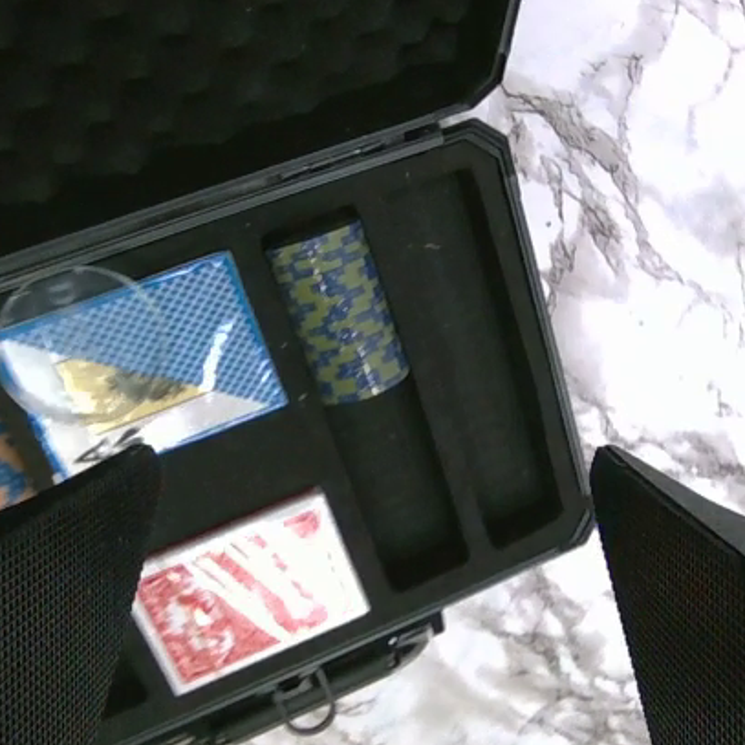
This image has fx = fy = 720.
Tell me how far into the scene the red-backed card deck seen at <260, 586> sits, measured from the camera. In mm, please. 306 mm
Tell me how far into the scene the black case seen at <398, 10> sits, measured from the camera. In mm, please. 251 mm
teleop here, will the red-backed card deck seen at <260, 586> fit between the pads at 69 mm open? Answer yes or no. no
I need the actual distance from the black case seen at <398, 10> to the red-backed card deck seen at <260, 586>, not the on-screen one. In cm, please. 23 cm
